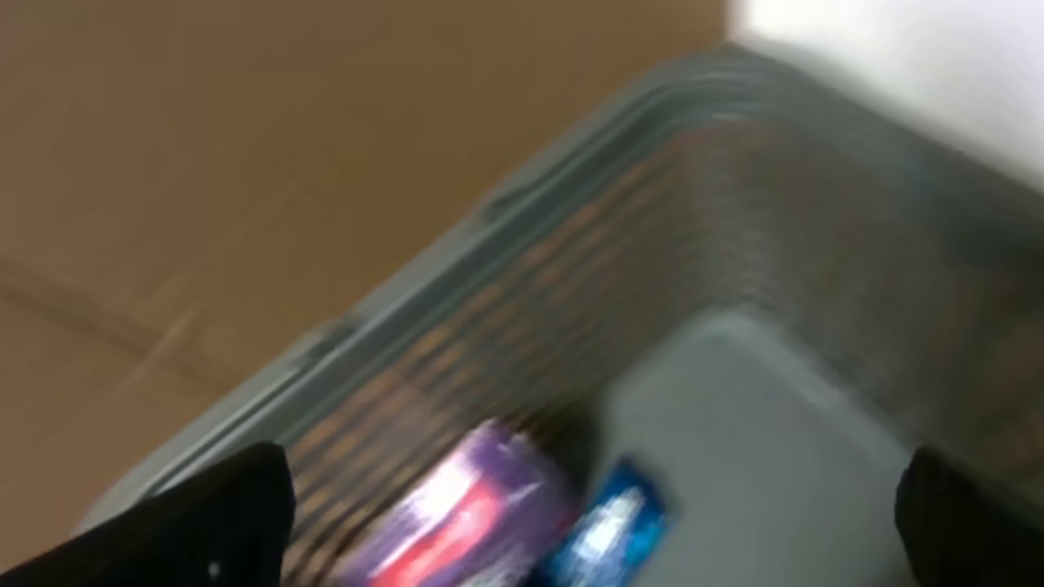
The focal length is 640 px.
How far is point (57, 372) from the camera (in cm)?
36.6
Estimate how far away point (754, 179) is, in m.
0.403
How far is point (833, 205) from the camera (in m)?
0.368
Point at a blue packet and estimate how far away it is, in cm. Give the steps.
Pixel: (619, 529)
Edge pixels: (578, 520), (639, 566)
Size in pixels = √((639 − 578)² + (566 − 520)²) = 76 px
Physical size ≈ 5.3 cm
Depth = focal length × physical size ÷ size in pixels = 640 × 5.3 ÷ 76 = 44.6 cm
